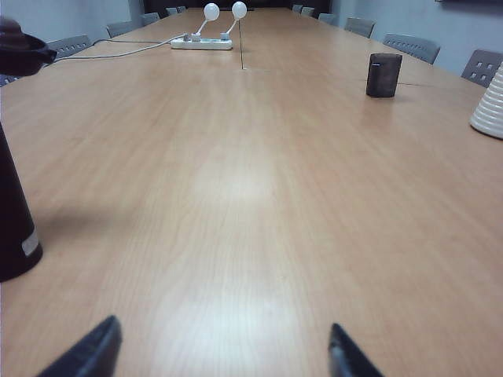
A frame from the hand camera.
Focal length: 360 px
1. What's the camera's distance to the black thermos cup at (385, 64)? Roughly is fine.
Approximately 85 cm
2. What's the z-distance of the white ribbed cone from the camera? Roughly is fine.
Approximately 64 cm
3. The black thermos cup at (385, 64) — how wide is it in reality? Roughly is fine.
Approximately 7 cm
